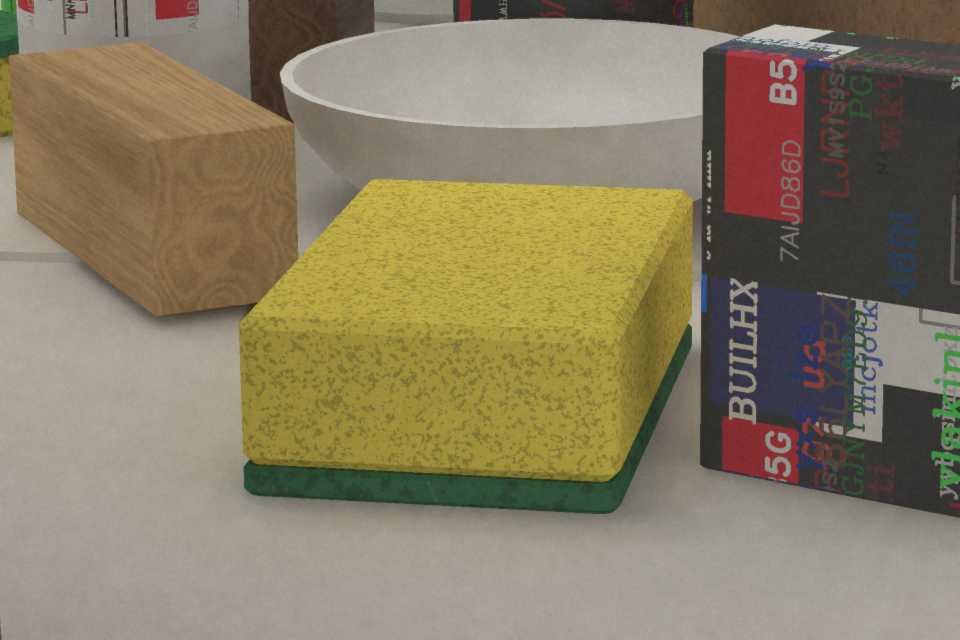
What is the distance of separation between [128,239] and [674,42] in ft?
0.604

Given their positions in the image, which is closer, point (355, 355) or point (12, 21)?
point (355, 355)

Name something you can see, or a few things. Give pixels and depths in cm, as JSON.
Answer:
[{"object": "bowl", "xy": [508, 92], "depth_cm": 87.4}, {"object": "sponge", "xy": [471, 347], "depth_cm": 61.0}]

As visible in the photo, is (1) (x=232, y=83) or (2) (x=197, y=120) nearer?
(2) (x=197, y=120)

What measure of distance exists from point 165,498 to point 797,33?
0.488 feet

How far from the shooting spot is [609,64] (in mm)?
874

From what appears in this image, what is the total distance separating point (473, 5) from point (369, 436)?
0.295 m

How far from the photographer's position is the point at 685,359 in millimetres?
705

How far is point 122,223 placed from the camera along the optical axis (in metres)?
0.749

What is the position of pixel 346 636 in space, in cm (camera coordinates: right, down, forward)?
(-2.3, 5.3, 55.9)

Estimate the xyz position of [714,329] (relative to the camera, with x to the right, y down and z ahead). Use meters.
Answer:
(0.045, 0.002, 0.630)

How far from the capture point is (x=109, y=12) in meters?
0.835

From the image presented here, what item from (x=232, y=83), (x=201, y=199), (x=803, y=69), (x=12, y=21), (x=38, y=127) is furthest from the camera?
(x=12, y=21)

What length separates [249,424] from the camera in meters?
0.623

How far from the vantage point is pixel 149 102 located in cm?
76.1

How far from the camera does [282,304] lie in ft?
2.055

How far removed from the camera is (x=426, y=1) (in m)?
1.045

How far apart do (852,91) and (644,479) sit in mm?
87
